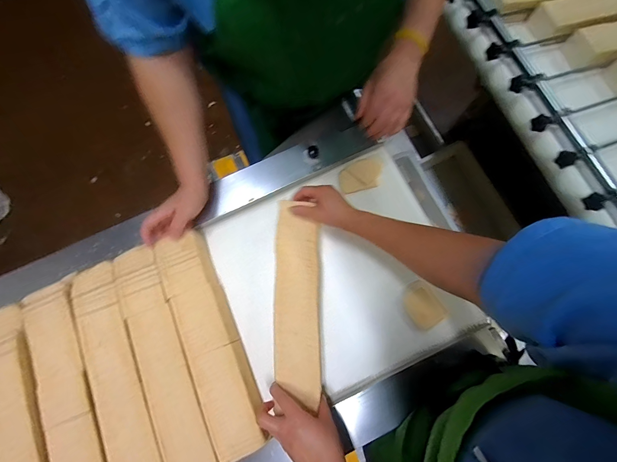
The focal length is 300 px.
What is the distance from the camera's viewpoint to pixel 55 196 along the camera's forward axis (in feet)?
5.42

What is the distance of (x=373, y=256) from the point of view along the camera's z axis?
22.54 inches

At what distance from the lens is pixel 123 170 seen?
1.71m

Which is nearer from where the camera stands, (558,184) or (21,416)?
(21,416)

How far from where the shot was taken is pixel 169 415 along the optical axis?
48.3 cm

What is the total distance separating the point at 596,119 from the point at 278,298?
867 mm

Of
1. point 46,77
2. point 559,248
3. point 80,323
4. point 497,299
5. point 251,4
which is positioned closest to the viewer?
point 559,248

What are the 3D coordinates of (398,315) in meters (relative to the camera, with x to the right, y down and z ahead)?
(0.169, 0.159, 0.552)

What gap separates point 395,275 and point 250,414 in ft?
1.12

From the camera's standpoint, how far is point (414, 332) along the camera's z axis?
54.2 cm

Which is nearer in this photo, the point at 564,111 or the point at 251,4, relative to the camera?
the point at 251,4

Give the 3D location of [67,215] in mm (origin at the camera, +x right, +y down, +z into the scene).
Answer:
(-1289, -79, 1666)

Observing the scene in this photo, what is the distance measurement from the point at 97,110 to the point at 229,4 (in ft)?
5.35

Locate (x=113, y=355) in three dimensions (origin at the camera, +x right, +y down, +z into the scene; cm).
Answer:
(-32.4, 20.9, 51.0)

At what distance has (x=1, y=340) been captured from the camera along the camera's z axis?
20.82 inches

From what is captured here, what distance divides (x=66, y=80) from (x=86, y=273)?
61.38 inches

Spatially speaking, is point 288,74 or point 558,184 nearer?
point 288,74

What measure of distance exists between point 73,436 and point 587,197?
38.60 inches

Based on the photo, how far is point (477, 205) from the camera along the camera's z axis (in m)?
1.46

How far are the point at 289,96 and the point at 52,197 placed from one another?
1.72 metres

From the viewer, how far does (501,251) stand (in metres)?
0.31

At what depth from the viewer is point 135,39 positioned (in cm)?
44.6

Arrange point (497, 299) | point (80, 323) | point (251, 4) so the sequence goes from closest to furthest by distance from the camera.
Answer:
point (497, 299) < point (251, 4) < point (80, 323)
